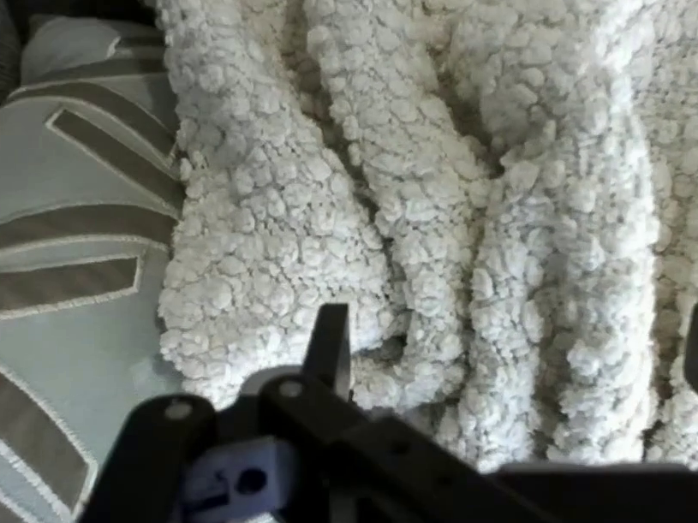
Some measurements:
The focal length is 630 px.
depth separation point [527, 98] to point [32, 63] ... 6 inches
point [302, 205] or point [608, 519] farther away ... point [302, 205]
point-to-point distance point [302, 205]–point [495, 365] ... 3 inches
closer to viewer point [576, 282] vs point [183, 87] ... point [576, 282]
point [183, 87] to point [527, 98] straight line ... 6 inches
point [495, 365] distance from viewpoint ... 8 inches
